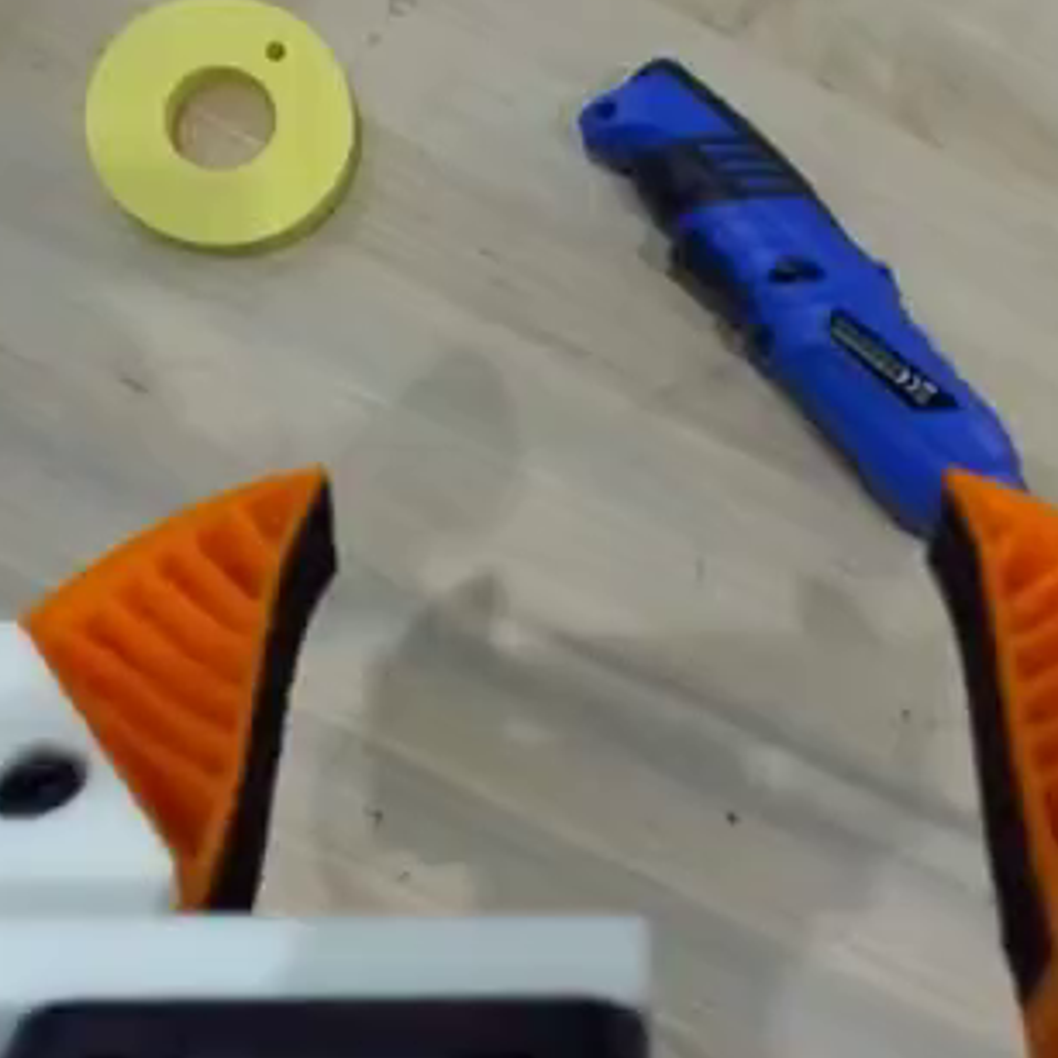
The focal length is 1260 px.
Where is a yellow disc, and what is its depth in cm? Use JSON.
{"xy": [225, 122], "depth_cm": 44.3}
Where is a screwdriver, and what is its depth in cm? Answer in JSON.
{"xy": [801, 294], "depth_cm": 42.1}
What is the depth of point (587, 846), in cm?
43.0
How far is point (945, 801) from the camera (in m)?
0.45
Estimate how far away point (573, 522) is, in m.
0.44
